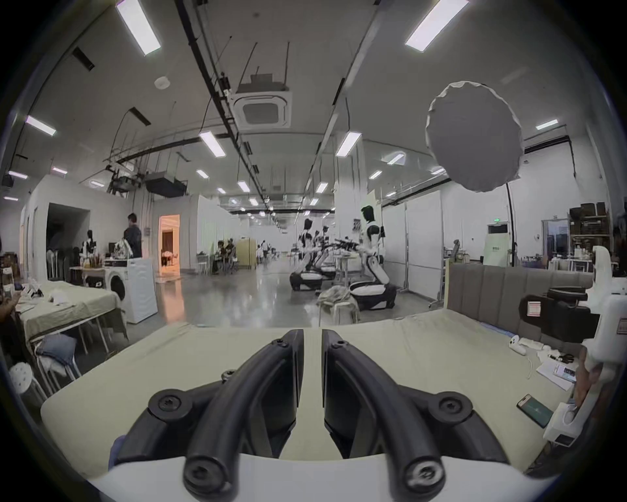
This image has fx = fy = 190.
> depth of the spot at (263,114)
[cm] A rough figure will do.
about 255cm
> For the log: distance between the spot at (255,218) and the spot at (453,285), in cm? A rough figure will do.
about 813cm
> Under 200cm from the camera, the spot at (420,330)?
yes
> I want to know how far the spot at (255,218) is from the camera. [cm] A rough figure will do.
about 811cm
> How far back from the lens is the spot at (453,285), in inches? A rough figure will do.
about 42in
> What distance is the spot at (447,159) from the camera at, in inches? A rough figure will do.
about 43in
